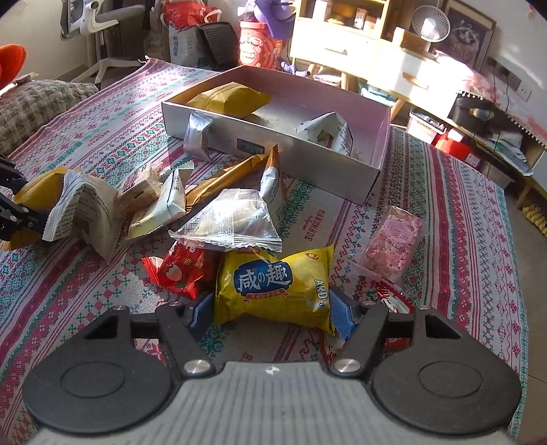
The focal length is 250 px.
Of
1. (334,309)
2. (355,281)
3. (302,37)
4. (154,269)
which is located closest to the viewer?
(334,309)

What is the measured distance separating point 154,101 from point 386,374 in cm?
43.9

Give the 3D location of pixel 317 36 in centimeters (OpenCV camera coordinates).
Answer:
(20.5, -87.7, 87.7)

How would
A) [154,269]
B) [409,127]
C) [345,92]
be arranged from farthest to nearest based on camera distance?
[409,127] > [345,92] > [154,269]

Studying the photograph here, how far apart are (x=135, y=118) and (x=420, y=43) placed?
112.6 cm

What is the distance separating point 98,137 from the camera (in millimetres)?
276

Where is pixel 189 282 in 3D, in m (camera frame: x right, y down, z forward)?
(-0.048, 0.029, 0.142)

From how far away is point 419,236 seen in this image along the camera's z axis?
196mm

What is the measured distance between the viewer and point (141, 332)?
0.260 ft

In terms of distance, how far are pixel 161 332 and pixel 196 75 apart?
49.7cm

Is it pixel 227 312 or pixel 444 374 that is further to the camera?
pixel 227 312

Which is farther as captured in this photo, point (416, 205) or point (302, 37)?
point (302, 37)

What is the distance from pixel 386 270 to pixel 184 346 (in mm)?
151

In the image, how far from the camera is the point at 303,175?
0.242 m

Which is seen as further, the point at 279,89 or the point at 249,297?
the point at 279,89

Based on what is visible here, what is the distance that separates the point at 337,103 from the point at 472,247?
27.9 cm

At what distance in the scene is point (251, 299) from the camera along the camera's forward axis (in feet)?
0.417

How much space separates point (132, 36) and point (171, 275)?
6.537ft

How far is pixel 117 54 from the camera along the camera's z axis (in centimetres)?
125.4

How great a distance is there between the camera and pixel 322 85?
338 millimetres

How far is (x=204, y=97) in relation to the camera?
261mm

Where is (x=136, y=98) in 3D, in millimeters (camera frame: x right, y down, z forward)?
(-235, -234, 354)

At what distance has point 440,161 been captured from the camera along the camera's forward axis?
33.5 cm
